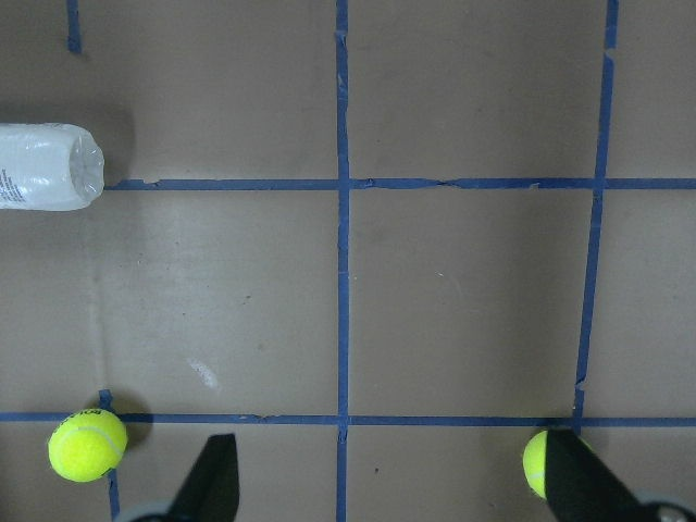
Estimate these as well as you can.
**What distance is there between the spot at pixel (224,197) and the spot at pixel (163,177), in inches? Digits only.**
2.4

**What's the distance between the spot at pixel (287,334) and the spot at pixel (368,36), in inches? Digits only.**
11.4

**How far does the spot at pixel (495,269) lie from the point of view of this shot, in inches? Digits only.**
19.0

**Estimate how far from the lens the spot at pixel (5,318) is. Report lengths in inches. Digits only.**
19.8

